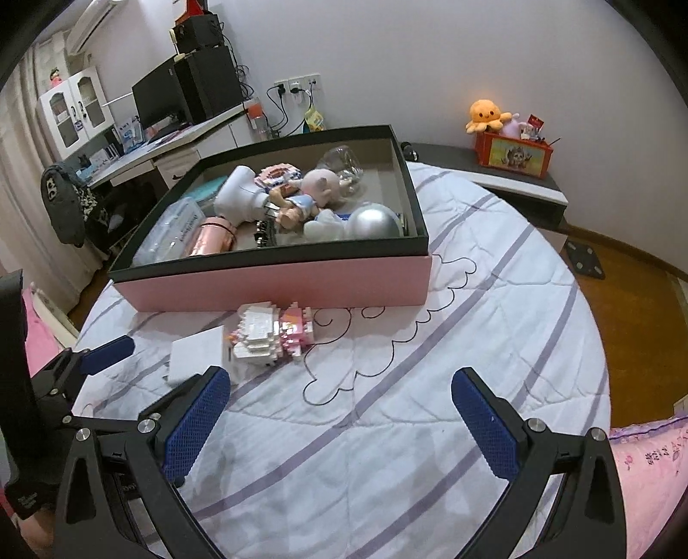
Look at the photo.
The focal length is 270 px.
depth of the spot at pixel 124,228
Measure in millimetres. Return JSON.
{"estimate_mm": 1273}
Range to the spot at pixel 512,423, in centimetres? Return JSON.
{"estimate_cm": 6.4}
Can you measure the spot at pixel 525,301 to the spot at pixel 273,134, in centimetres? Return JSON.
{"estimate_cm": 147.9}
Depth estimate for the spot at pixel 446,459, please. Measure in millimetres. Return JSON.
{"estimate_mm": 113}
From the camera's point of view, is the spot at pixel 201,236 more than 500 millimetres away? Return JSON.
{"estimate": false}
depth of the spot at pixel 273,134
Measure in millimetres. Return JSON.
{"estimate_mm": 1236}
